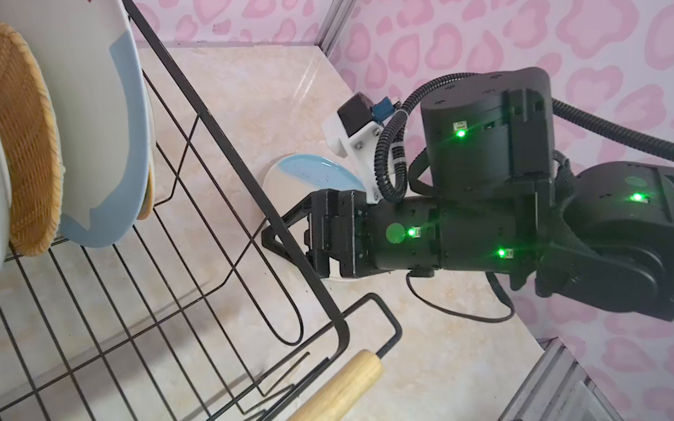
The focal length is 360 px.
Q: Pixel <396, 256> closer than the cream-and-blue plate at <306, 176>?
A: Yes
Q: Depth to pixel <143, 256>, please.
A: Looks like 37.1 cm.
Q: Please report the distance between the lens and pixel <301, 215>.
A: Pixel <301, 215> sits about 30.0 cm away.
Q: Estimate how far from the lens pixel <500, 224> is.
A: 25.2 cm or so.
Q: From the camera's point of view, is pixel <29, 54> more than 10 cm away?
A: Yes
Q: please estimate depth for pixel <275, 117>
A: 61.3 cm from the camera.
